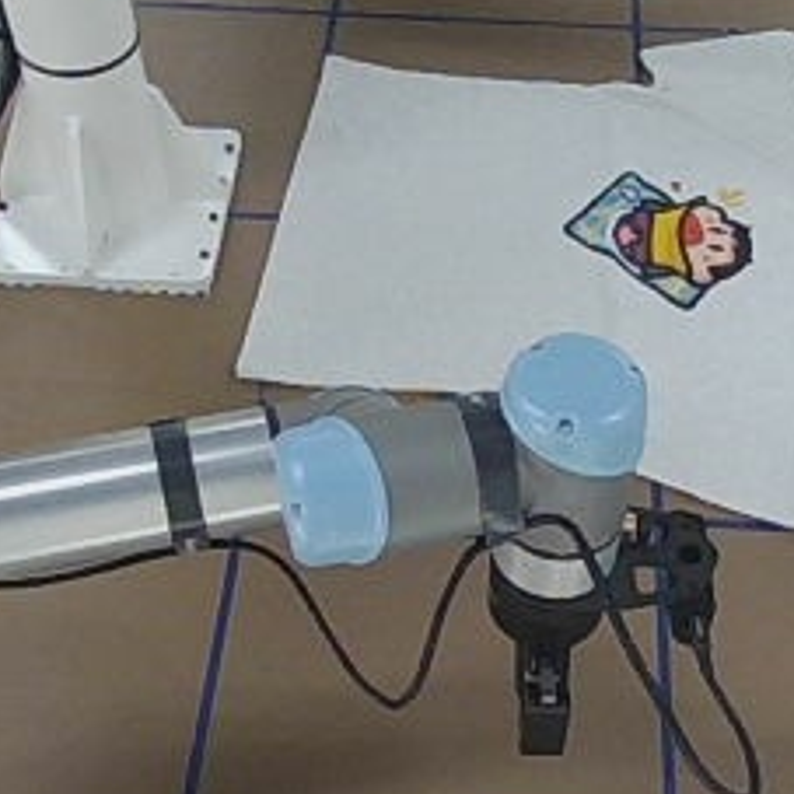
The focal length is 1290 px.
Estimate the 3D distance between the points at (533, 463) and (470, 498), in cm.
3.6
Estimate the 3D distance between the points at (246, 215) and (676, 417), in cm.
55.2
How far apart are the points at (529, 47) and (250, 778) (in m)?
1.067
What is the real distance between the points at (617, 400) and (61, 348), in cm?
87.4
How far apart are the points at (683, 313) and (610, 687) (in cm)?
47.0
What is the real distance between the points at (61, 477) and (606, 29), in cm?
122.7
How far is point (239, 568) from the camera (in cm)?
120.4
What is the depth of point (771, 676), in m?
1.143
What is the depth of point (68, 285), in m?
1.410
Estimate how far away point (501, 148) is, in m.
1.551
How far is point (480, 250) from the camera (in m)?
1.449
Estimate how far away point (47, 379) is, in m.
1.343
